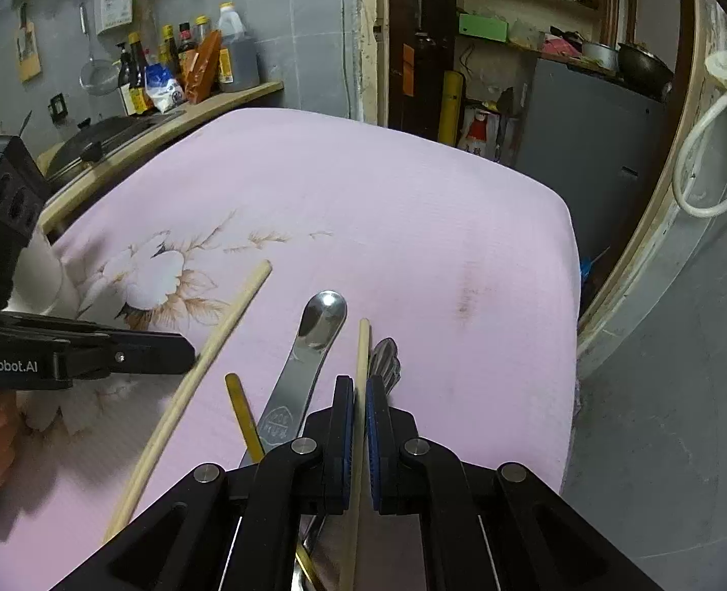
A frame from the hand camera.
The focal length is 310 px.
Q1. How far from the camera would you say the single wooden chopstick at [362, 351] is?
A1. 5.5 in

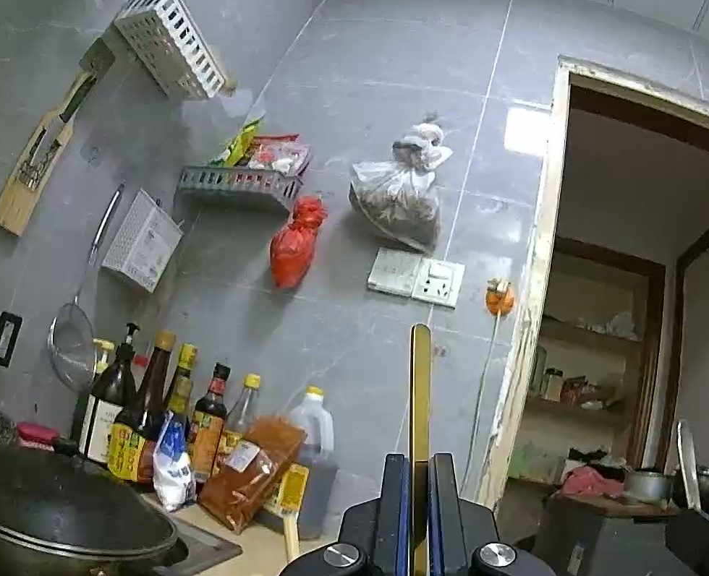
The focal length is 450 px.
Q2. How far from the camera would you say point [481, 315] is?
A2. 31.1 in

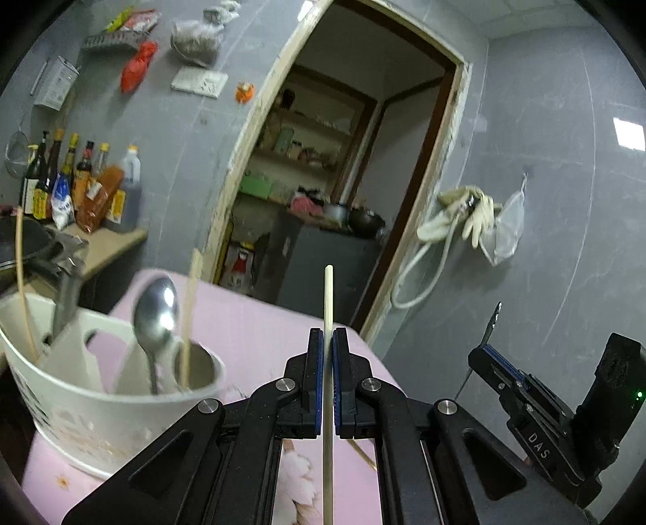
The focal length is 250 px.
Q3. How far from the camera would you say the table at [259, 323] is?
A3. 16.5 in

